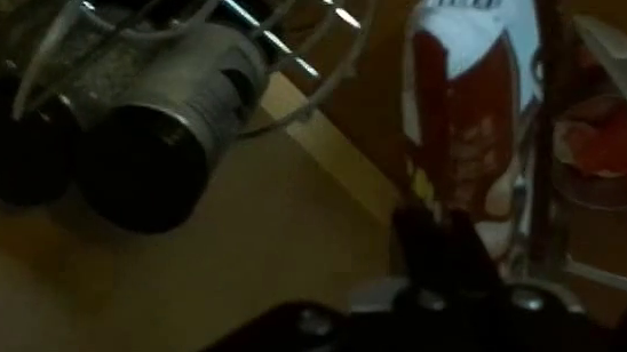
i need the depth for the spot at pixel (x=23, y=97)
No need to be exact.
About 27 cm.
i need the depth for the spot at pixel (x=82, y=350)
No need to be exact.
About 32 cm.
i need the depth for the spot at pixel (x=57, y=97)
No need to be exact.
About 28 cm.
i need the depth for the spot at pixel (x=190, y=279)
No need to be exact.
About 37 cm.
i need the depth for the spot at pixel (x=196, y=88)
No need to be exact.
About 28 cm.
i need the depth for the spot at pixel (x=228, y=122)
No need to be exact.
About 29 cm.
